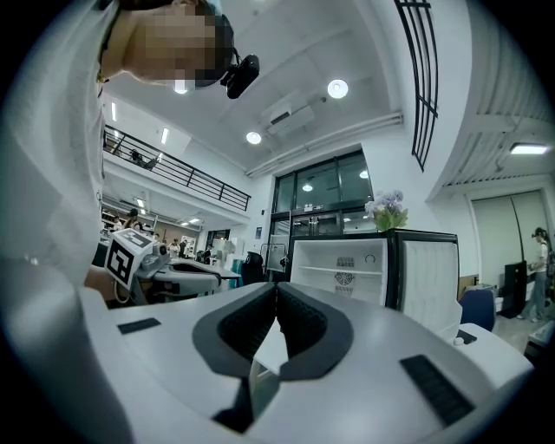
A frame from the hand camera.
So how far away from us is the surface at <202, 153> in this picture? Reply in plain English.
Roughly 4.15 m.
Compute the depth of the surface at <172, 209> in camera coordinates. Reply in plain English.
Roughly 4.25 m.
Checking: how far is the surface at <197, 222> from my camera right now? Reply in plain English.
Around 5.55 m.
which one closer to camera, the surface at <266, 264> or the surface at <264, 186>? Reply in plain English.
The surface at <266, 264> is nearer.
what is distance of the surface at <199, 114> to the camera
Reply in plain English.
Approximately 3.22 m.
Measure how far the surface at <266, 264> and the surface at <197, 222> are from each other. Reply in plain English.
approx 3.87 m
